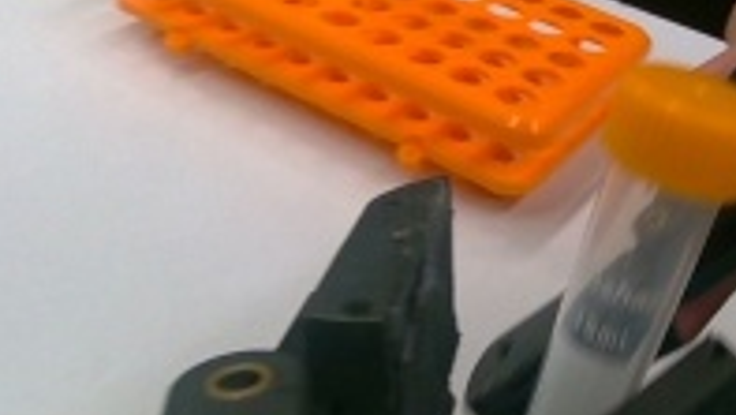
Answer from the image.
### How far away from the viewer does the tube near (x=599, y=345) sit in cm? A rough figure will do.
Maybe 12 cm.

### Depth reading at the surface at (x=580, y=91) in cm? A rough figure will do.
Close to 33 cm.

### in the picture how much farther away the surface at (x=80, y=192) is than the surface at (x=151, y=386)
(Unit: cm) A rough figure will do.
Close to 7 cm.

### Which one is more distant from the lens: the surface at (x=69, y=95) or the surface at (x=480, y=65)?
My answer is the surface at (x=69, y=95).

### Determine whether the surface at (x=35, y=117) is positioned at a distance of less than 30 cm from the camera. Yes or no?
No

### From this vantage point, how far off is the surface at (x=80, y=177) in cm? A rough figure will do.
It's 35 cm away.

